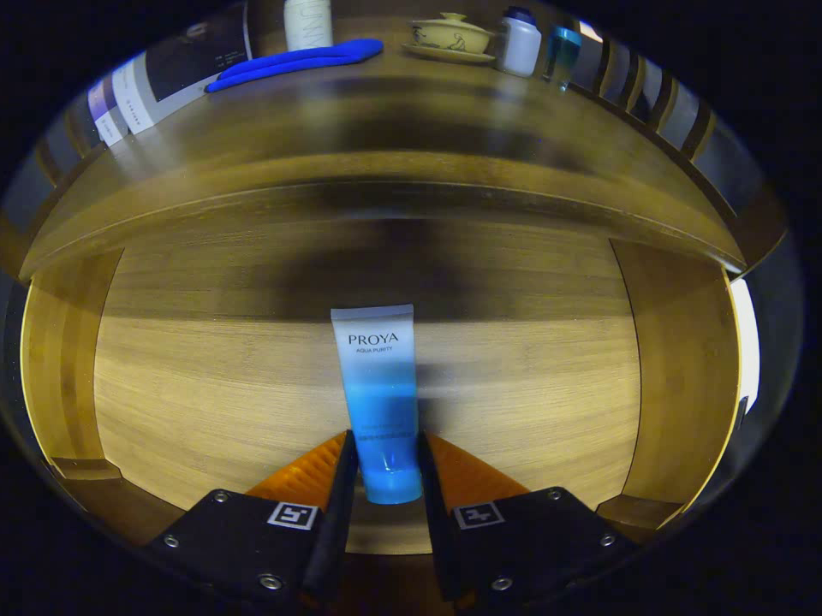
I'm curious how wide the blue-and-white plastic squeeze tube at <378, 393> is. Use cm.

3.0 centimeters.

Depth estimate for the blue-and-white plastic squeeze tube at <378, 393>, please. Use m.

0.115 meters.

